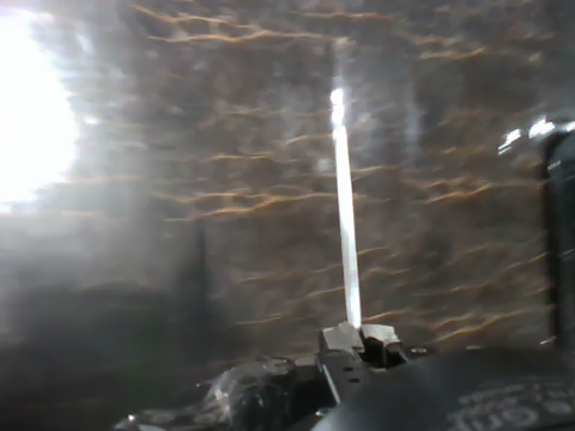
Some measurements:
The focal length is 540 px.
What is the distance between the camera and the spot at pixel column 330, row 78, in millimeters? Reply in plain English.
The distance between the lens and the spot at pixel column 330, row 78 is 512 mm.

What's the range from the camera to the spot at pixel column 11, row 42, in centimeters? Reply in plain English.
Measured from the camera, the spot at pixel column 11, row 42 is 38.8 cm away.

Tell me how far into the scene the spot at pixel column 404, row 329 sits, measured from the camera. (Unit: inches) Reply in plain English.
The depth of the spot at pixel column 404, row 329 is 22.0 in.

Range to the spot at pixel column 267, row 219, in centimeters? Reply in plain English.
The spot at pixel column 267, row 219 has a depth from the camera of 48.7 cm.

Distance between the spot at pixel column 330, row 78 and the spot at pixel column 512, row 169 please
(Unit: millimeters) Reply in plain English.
The Euclidean distance from the spot at pixel column 330, row 78 to the spot at pixel column 512, row 169 measures 252 mm.

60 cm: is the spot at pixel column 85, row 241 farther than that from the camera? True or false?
false

